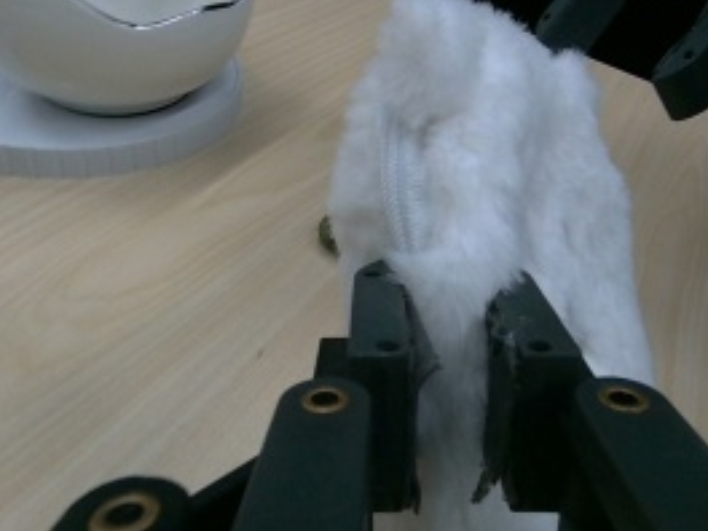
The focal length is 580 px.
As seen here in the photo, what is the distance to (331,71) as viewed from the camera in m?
0.382

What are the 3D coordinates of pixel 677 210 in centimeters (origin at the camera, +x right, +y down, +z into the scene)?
(19.1, -3.3, 33.2)

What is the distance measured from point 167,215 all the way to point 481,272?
0.195 meters

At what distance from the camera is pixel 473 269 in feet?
0.312

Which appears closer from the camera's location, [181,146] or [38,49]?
[38,49]

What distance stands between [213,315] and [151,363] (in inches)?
1.14

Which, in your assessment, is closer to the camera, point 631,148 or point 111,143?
point 111,143

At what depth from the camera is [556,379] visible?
75 millimetres

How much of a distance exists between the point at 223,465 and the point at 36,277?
0.348 ft

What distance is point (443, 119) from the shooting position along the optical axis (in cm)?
11.5

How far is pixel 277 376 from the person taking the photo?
8.17 inches

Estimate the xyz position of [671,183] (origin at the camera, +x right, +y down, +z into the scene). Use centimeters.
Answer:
(20.0, -5.2, 35.4)

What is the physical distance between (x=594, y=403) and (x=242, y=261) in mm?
195

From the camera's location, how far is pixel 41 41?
0.231 m

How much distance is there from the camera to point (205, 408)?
0.194 meters

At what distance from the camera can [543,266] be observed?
0.120m

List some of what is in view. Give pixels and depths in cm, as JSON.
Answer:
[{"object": "white zipper", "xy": [400, 197], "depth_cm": 10.7}, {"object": "fur", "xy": [478, 172], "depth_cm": 10.5}]

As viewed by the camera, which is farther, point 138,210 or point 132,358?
point 138,210
